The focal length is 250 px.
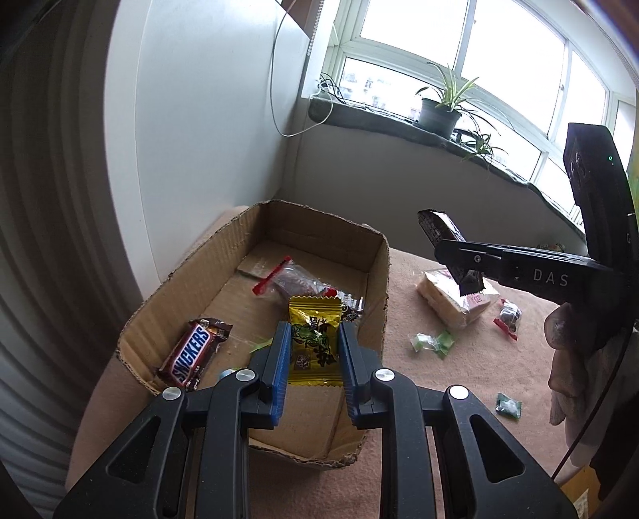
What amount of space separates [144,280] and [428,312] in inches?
13.36

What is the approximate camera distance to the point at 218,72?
0.219m

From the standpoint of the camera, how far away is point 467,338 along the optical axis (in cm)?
27.2

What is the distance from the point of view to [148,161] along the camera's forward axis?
0.175 meters

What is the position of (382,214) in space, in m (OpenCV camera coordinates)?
(0.232, -0.172, 0.808)

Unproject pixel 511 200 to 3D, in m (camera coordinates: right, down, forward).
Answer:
(0.733, -0.240, 0.671)

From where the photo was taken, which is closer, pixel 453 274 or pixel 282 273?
pixel 453 274

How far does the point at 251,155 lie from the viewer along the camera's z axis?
1.472ft

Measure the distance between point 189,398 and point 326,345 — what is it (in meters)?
0.068

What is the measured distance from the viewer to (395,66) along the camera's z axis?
3.308 feet

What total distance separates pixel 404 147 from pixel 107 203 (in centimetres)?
75.1

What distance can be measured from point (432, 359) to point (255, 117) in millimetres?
479

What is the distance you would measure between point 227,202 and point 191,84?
0.240m

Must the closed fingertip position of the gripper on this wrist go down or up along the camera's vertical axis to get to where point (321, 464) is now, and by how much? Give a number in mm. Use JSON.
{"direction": "down", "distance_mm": 68}

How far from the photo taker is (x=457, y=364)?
0.777 ft

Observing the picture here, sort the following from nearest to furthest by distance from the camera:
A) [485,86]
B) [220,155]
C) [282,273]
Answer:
[282,273] < [220,155] < [485,86]

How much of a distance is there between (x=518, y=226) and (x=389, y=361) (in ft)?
3.038

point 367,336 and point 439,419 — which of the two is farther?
point 367,336

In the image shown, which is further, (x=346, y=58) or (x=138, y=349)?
(x=346, y=58)

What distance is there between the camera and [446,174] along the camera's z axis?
0.678 m

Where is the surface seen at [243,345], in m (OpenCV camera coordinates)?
(-0.064, 0.072, 0.205)

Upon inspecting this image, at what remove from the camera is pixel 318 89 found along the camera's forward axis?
781 millimetres

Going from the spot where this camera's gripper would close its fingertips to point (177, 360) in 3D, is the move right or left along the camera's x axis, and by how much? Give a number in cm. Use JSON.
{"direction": "left", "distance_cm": 10.4}

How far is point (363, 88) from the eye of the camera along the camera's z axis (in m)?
1.160

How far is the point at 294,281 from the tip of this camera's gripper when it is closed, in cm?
11.0

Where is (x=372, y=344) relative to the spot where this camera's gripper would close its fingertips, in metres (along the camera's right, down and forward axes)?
(0.047, 0.029, 0.056)

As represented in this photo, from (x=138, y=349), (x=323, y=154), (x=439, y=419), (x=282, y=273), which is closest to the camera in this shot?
(x=439, y=419)
